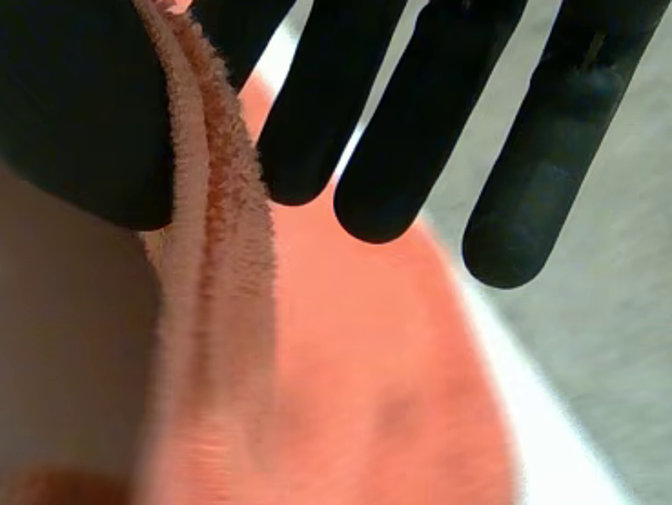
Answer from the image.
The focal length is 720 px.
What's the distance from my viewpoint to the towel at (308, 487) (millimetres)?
About 261 mm
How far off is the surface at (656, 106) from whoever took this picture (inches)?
About 21.9 in
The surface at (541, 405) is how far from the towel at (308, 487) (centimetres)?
About 37.4 cm
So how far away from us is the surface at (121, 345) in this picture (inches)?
About 9.2 in
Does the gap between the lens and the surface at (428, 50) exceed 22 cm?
No
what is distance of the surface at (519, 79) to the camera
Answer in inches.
About 23.4 in
